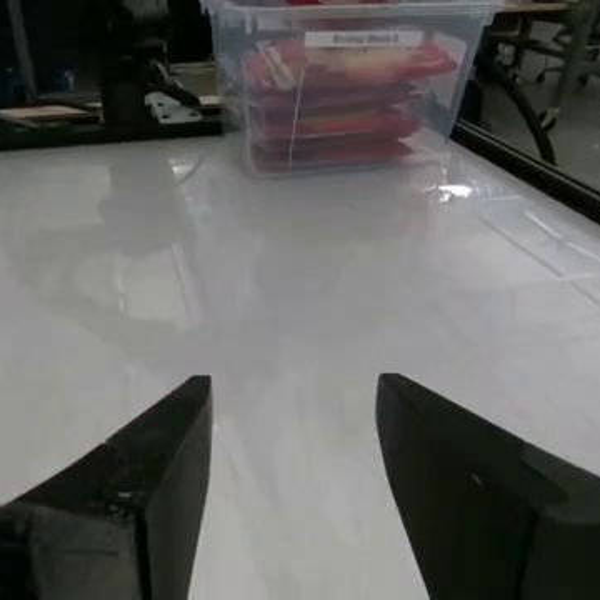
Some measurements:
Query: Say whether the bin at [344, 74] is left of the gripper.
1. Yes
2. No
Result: 2
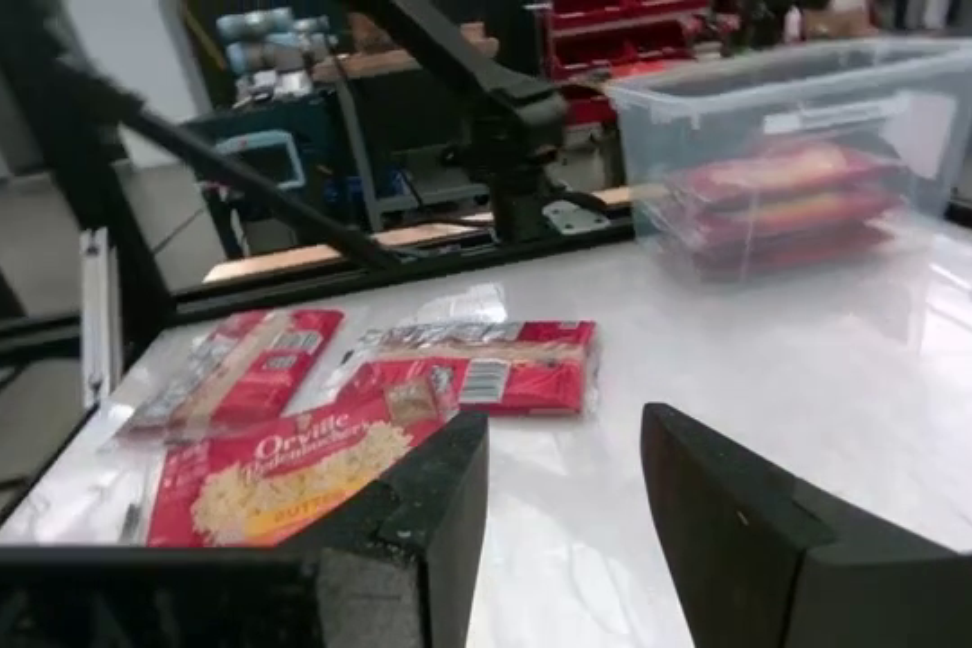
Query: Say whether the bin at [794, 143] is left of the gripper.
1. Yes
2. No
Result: 2
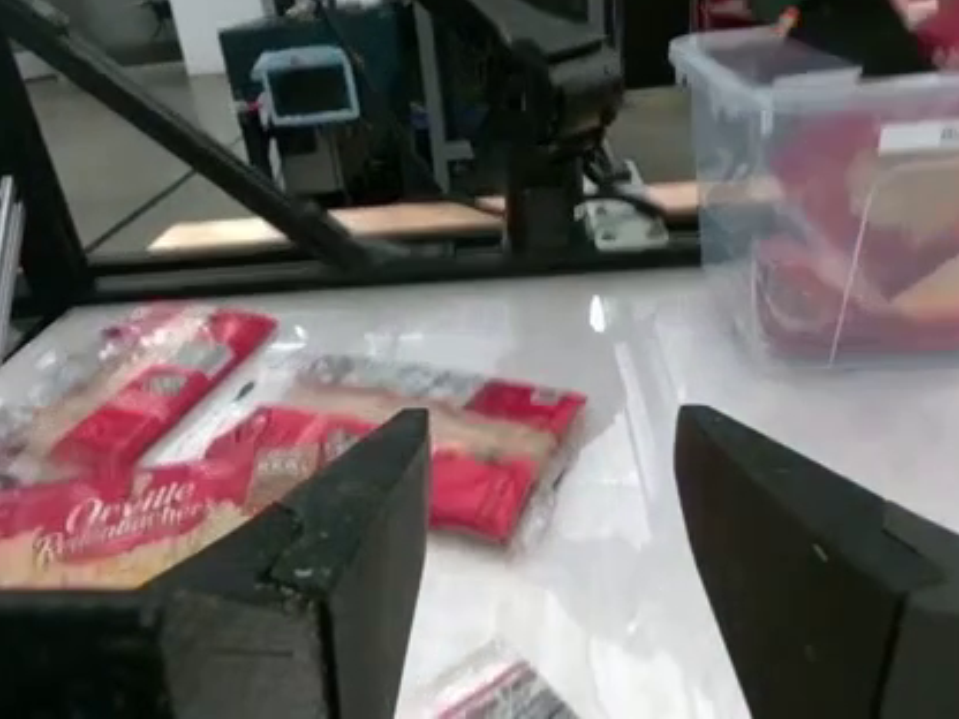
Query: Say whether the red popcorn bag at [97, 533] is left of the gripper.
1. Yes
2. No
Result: 1
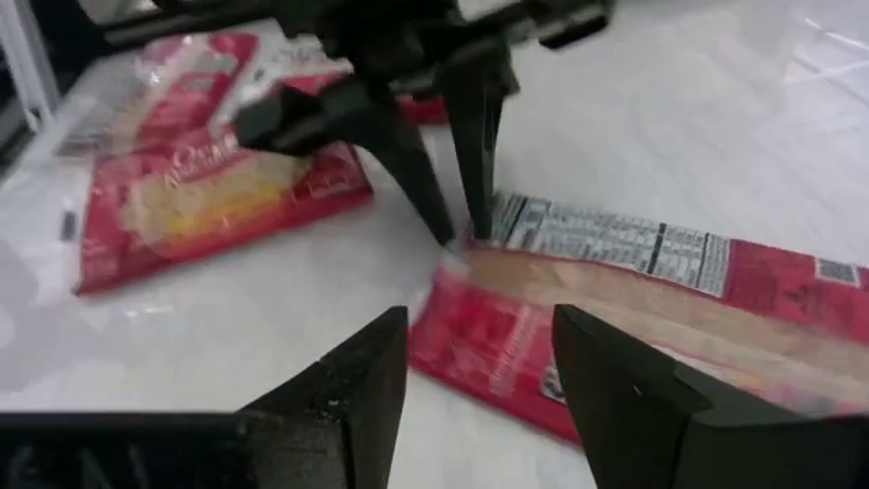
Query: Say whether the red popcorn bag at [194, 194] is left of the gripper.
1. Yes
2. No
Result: 1
